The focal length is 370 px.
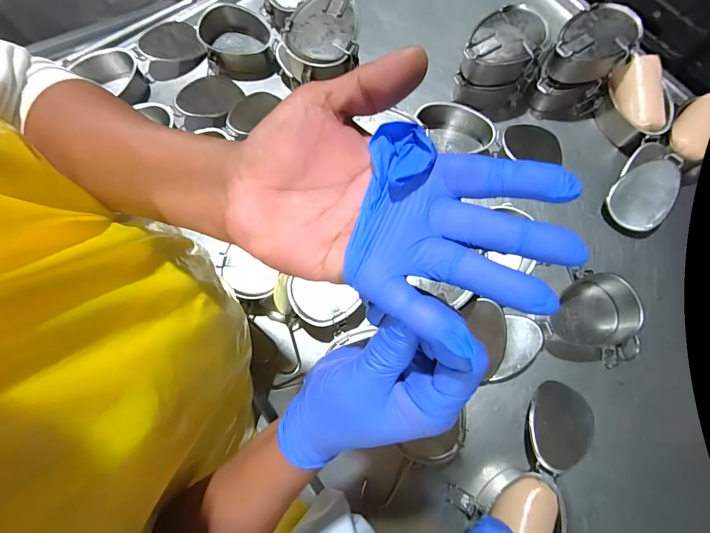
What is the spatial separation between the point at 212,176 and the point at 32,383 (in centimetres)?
14.2

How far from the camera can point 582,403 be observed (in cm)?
63.3

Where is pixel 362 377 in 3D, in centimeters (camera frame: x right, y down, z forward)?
(0.4, 6.3, 20.8)

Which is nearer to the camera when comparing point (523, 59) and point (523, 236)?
point (523, 236)

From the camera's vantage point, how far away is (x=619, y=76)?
732 mm

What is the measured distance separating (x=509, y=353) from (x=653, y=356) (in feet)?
0.882

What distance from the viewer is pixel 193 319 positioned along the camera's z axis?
12.90 inches

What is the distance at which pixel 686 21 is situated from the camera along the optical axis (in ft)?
3.857

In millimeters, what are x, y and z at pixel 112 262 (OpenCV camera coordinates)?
(-179, -3, 271)

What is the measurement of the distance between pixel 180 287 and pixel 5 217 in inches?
5.82

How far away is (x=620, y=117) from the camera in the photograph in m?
0.746

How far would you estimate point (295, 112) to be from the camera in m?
0.204

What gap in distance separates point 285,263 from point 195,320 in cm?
16.2

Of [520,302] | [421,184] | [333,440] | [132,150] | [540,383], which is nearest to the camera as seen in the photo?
[520,302]

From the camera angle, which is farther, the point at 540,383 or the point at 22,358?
the point at 540,383

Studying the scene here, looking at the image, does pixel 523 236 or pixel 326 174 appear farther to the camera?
pixel 326 174

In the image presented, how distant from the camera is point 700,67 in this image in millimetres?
1220

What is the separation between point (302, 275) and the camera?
0.215 m

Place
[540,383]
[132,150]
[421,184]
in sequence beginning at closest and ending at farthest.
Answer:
1. [421,184]
2. [132,150]
3. [540,383]

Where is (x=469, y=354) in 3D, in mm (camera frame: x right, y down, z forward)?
(52, 40, 167)

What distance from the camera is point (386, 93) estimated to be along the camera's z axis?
0.642ft

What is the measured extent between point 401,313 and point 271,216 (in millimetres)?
92

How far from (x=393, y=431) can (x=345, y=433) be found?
3.0cm
